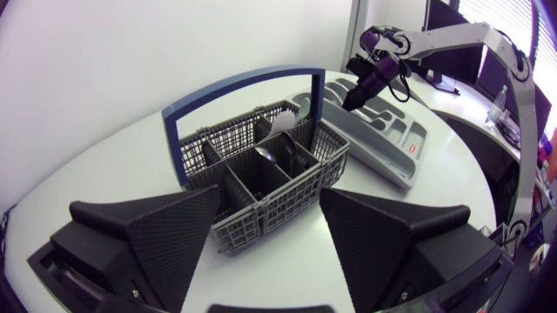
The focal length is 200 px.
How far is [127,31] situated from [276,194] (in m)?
0.537

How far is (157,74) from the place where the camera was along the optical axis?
49.0 cm

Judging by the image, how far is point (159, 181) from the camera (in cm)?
34.5

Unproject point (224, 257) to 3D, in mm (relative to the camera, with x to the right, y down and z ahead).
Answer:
(-66, 170, 248)

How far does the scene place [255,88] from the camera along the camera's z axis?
646mm

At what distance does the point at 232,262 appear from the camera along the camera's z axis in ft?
0.800

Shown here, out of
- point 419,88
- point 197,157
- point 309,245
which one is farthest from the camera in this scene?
point 419,88

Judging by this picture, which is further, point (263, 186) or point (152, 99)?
point (152, 99)

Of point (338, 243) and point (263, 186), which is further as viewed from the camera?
point (263, 186)

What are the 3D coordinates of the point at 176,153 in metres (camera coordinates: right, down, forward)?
(-0.091, 0.011, 0.176)

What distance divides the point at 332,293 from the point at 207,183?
23.2 centimetres

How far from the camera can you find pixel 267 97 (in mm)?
598

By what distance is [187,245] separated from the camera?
68 millimetres

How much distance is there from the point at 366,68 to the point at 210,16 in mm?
479

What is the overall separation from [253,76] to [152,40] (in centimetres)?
44.8

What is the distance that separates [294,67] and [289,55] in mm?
705

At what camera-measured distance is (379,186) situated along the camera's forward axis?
1.150 feet

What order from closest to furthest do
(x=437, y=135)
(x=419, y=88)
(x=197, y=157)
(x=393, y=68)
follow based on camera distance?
1. (x=197, y=157)
2. (x=393, y=68)
3. (x=437, y=135)
4. (x=419, y=88)

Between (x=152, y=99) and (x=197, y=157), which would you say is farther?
(x=152, y=99)

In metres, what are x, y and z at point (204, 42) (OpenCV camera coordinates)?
(-0.210, -0.317, 0.545)

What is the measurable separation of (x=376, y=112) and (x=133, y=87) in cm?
71.3

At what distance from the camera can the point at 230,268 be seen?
0.775 feet

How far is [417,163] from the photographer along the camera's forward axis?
1.158ft
